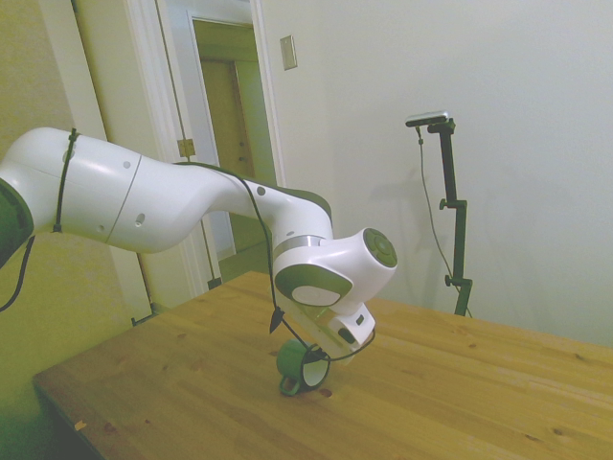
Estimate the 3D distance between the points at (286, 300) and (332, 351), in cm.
12.2
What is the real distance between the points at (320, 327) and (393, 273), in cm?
19.2
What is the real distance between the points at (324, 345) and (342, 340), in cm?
5.8
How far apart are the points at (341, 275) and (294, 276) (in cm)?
6.7
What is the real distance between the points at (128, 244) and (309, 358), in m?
0.442
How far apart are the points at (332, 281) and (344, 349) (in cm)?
19.6
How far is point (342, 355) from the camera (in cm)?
66.3
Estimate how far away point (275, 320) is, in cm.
74.4
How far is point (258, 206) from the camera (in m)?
0.563
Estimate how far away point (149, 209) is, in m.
0.399
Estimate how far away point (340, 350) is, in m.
0.661
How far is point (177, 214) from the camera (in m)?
0.418
